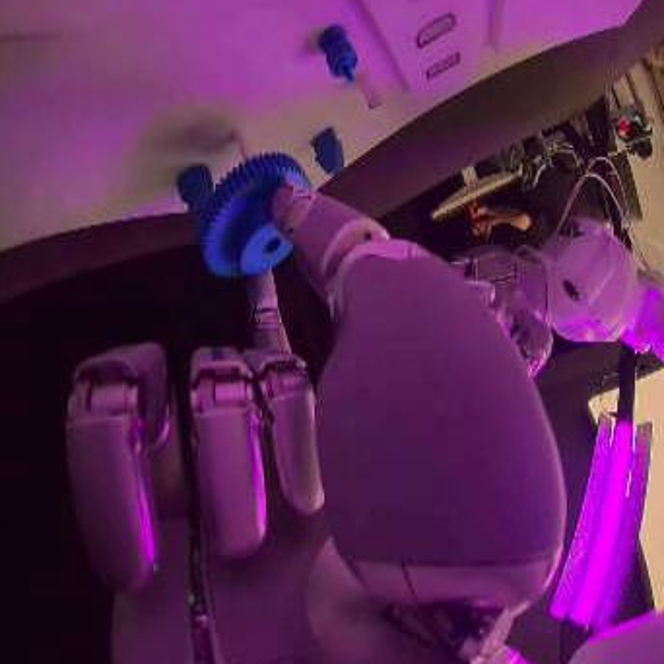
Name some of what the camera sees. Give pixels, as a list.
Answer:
- gear [247,214]

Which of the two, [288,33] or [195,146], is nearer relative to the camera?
[288,33]

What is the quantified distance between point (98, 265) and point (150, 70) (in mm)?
175

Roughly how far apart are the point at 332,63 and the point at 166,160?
0.095 m

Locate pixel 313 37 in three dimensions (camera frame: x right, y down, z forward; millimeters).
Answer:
(-8, -103, 87)

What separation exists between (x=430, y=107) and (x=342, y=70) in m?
0.140

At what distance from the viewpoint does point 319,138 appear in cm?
17.0

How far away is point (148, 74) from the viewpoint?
0.063m

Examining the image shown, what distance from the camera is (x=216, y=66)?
0.079 m

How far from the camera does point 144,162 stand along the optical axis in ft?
0.339

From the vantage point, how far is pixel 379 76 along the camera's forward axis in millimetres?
130

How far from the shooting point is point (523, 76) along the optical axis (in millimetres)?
169

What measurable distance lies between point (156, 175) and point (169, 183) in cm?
1.4

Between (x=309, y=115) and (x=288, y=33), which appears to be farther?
(x=309, y=115)

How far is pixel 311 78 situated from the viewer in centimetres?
11.2

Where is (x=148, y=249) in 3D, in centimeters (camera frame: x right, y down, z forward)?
(-17.3, -6.1, 20.6)

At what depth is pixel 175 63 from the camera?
0.218 feet

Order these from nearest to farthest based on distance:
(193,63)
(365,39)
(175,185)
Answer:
(193,63) → (365,39) → (175,185)
